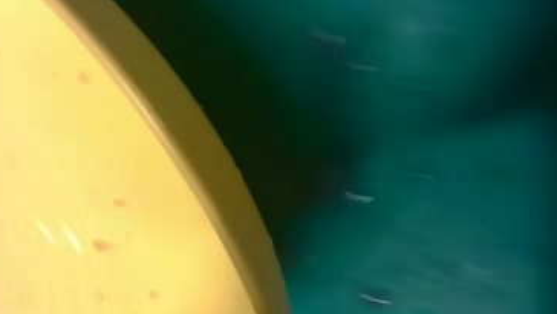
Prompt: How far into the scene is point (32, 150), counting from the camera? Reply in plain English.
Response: The distance between the lens and point (32, 150) is 11.4 cm.

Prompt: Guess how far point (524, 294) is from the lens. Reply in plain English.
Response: Along the camera's viewing axis, point (524, 294) is 11.9 cm out.

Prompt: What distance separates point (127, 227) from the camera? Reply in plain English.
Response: Along the camera's viewing axis, point (127, 227) is 11.1 cm out.

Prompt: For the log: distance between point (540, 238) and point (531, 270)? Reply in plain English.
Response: The straight-line distance between point (540, 238) and point (531, 270) is 0.9 cm.

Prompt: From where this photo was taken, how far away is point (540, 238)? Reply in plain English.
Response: Measured from the camera, point (540, 238) is 11.3 cm away.

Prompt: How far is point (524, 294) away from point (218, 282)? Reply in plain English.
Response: Point (524, 294) and point (218, 282) sit about 7.5 cm from each other.

